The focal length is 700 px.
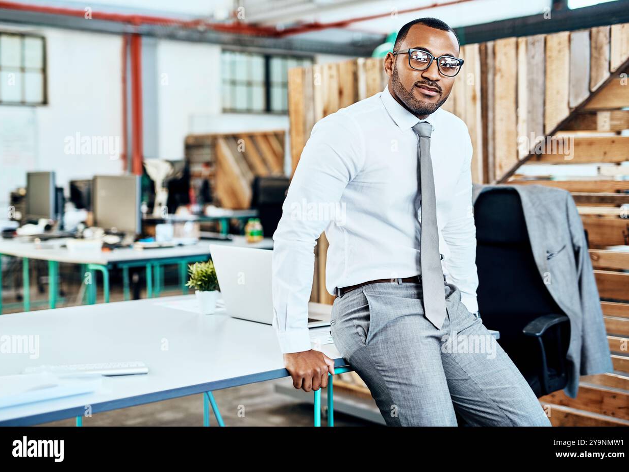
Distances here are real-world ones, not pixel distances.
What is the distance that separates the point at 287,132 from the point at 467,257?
9231mm

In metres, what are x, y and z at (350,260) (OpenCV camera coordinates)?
(0.10, 0.07, 1.99)

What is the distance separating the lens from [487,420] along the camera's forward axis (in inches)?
77.4

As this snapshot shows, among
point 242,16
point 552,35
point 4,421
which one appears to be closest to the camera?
point 4,421

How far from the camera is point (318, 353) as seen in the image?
1873mm

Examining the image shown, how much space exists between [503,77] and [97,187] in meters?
3.10

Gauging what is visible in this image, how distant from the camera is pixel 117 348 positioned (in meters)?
2.04

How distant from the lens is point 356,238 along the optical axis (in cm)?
199

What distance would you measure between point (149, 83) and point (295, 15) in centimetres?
266

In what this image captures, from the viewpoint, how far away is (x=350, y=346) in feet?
6.28

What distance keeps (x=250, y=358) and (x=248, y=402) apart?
8.25 ft

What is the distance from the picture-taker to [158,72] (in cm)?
1165

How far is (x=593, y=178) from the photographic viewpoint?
3.56m

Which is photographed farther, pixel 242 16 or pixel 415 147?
pixel 242 16

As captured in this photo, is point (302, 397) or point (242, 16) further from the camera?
point (242, 16)

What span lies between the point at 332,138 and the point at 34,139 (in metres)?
9.87

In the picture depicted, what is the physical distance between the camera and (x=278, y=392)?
4494 millimetres

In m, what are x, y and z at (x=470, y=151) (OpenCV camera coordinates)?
(0.50, -0.27, 2.23)

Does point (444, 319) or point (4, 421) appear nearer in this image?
point (4, 421)

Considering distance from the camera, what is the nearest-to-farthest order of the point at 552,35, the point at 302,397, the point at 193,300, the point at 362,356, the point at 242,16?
the point at 362,356, the point at 193,300, the point at 552,35, the point at 302,397, the point at 242,16

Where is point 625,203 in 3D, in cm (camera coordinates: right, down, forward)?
(148, -15, 334)

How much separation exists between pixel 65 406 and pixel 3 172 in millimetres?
9939

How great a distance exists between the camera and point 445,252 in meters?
2.22
